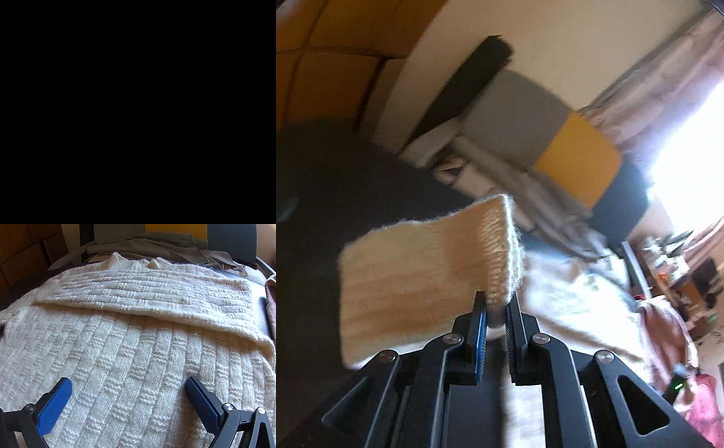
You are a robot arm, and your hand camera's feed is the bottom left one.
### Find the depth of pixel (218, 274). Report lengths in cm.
22.0 centimeters from the camera.

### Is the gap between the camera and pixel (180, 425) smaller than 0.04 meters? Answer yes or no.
no

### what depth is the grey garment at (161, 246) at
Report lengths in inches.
That's 21.9 inches.

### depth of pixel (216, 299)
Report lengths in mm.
Pixel (216, 299) sits about 165 millimeters away.

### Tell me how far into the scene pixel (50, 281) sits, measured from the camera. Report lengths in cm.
27.2 centimeters or so.

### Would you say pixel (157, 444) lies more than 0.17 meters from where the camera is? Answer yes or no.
no

